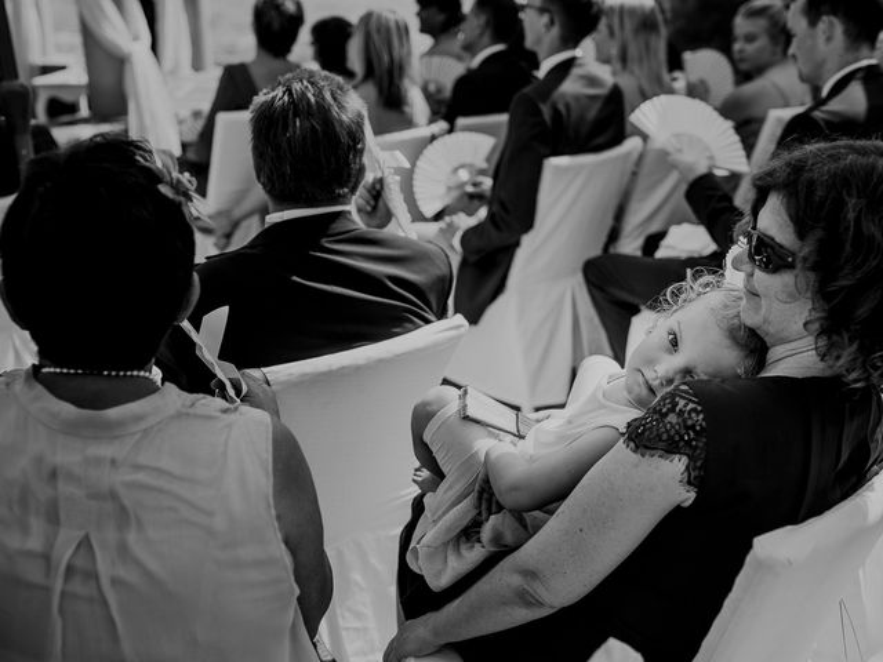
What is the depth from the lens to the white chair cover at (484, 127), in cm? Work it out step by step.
Edge pixels: (491, 114), (491, 170)
Real size across the view ≈ 24.6 cm
Size in pixels = 170 - 114 = 56 px
Focal length ≈ 1040 px
Depth = focal length · real size / size in pixels = 1040 · 24.6 / 56 = 456.9 cm
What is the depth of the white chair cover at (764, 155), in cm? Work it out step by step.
Edge pixels: (793, 106), (737, 206)
Real size across the view ≈ 40.9 cm
Size in pixels = √((793 - 737)² + (206 - 106)²) = 115 px
Depth = focal length · real size / size in pixels = 1040 · 40.9 / 115 = 369.9 cm
